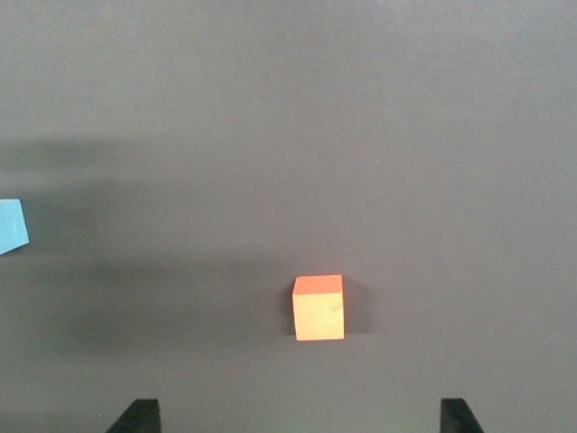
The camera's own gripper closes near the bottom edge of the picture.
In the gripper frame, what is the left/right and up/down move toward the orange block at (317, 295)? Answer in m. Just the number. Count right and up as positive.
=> (0.008, -0.047)
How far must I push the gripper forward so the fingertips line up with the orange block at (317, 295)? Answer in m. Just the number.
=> 0.417
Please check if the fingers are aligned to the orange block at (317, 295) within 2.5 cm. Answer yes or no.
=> No
